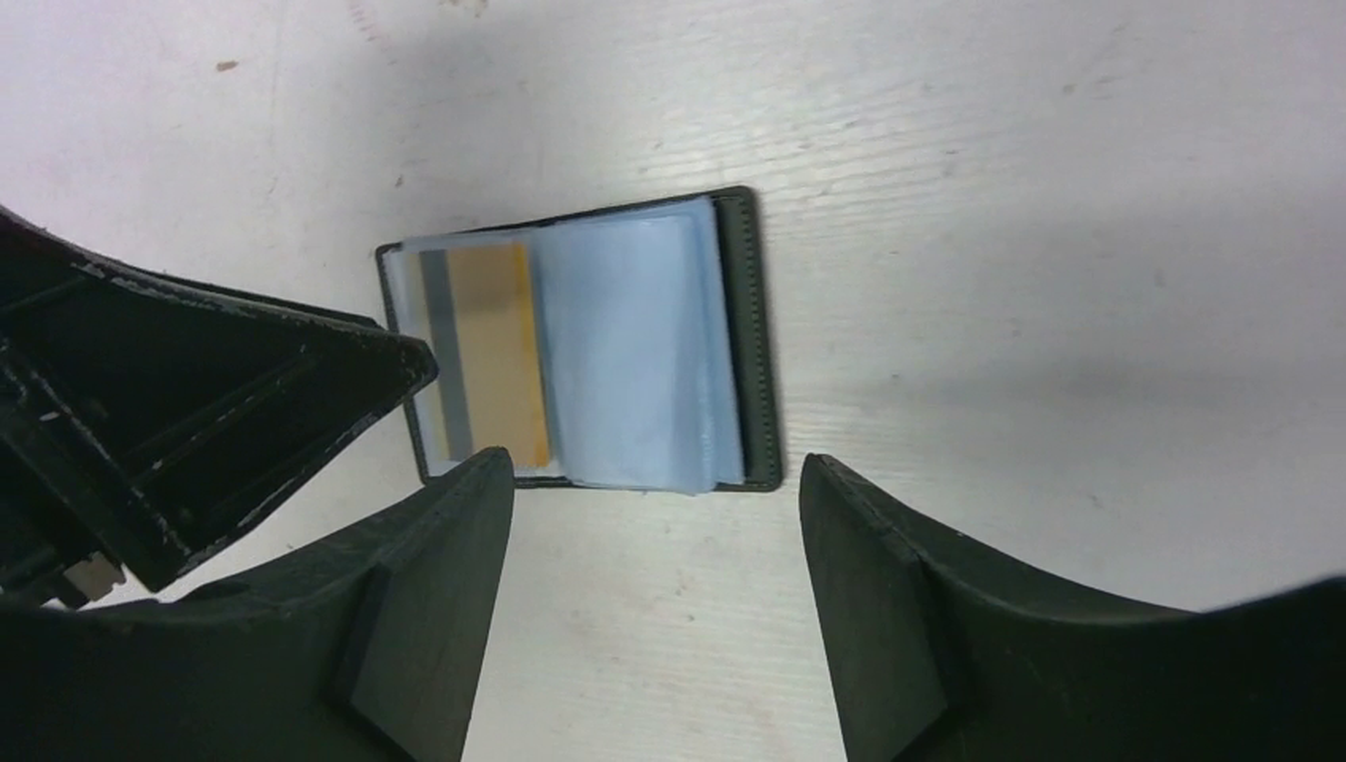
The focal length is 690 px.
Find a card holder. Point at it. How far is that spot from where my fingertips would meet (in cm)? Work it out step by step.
Where the fingertips would meet: at (653, 464), depth ≈ 14.9 cm
Card holder: at (735, 389), depth ≈ 23.6 cm
Forward = object depth - fingertip depth = 23.6 - 14.9 = 8.7 cm
Right of the fingertips ≈ 2.6 cm
Down from the fingertips ≈ -1.5 cm
Distance = √(forward² + right² + down²) = √(8.7² + 2.6² + (-1.5)²) = 9.2 cm
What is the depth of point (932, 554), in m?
0.088
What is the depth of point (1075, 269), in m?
0.199
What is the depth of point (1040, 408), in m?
0.210
